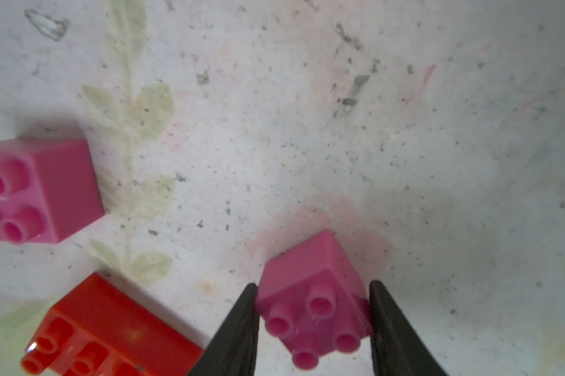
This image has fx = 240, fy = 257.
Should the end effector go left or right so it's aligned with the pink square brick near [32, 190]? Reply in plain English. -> In the photo, the pink square brick near [32, 190] is found to the left of the gripper.
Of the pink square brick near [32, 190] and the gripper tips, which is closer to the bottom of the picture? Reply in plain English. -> The gripper tips are closer to the bottom edge than the pink square brick near [32, 190].
